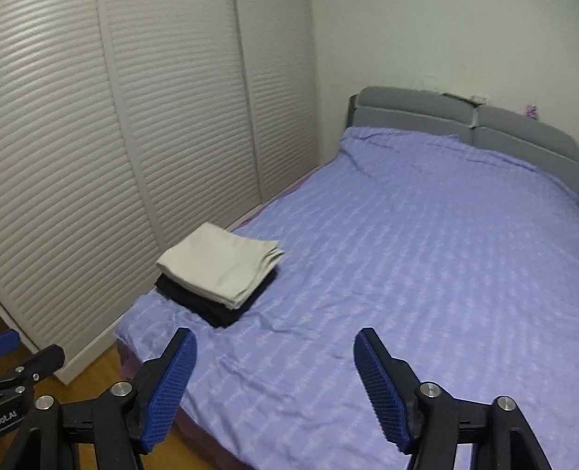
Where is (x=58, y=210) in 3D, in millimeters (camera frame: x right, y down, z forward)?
(-951, -122, 888)

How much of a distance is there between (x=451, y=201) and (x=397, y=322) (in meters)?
0.782

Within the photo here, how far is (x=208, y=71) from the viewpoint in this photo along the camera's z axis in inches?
52.94

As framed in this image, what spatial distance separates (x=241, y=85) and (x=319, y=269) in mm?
1314

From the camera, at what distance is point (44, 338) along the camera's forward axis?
881 mm

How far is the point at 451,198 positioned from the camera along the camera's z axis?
1.180 metres

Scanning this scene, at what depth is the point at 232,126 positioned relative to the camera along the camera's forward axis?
1616 mm

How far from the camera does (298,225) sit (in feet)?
3.562

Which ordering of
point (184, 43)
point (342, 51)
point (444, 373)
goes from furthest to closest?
1. point (342, 51)
2. point (184, 43)
3. point (444, 373)

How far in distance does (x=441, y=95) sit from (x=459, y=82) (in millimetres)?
196

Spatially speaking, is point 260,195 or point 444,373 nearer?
point 444,373

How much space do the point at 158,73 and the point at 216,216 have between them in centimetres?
92.5

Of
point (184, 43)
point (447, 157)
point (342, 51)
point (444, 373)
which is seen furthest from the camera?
point (342, 51)

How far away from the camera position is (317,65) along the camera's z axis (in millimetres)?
2139

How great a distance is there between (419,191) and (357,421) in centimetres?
108.5

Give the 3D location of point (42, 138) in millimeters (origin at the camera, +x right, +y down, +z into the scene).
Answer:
(-947, -402, 745)

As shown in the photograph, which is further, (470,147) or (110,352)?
(470,147)

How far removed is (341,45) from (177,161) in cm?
166.2

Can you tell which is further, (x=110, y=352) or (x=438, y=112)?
(x=438, y=112)

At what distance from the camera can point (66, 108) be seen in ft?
2.600

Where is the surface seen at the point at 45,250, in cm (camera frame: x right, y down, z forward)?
(-101.5, 4.2, 86.0)

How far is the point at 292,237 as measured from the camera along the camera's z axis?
102.6cm

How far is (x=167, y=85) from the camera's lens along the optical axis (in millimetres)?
1177
